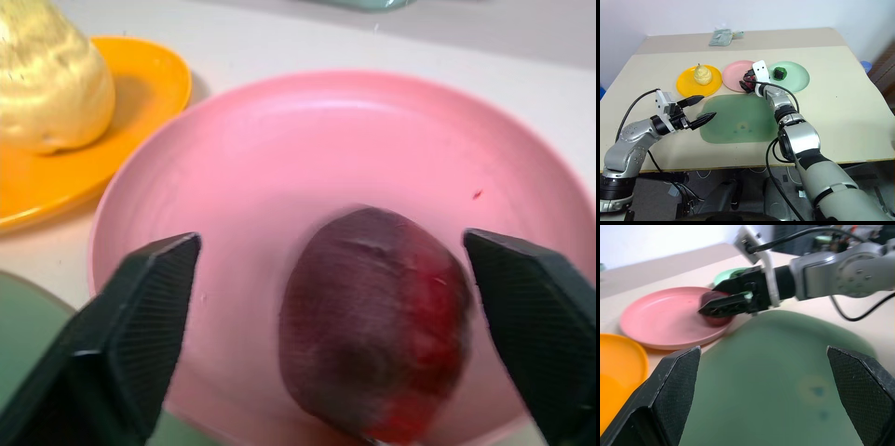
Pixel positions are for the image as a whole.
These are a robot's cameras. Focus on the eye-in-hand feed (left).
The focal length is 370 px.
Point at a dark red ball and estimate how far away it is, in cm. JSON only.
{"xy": [378, 320], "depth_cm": 8.7}
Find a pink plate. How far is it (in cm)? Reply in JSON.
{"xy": [233, 150], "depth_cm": 19.8}
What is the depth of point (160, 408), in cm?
7.3
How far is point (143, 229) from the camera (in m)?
0.157
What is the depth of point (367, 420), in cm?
8.6
